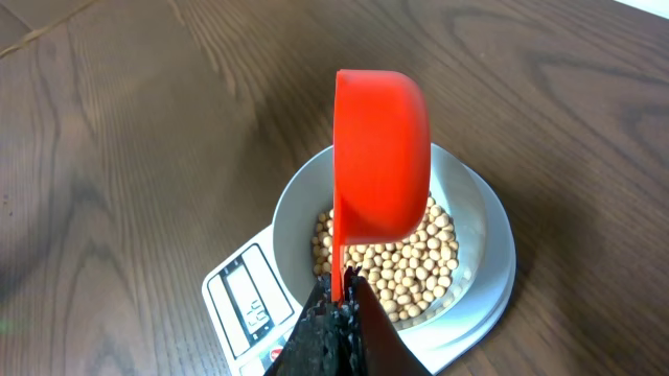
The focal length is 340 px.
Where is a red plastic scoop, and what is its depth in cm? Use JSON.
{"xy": [382, 126], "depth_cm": 9.9}
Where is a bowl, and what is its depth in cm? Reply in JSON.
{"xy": [305, 200], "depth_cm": 22.3}
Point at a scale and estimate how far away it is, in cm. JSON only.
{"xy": [254, 309], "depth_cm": 24.9}
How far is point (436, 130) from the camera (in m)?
0.306
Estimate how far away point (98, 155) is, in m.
0.424
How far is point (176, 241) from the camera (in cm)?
32.4
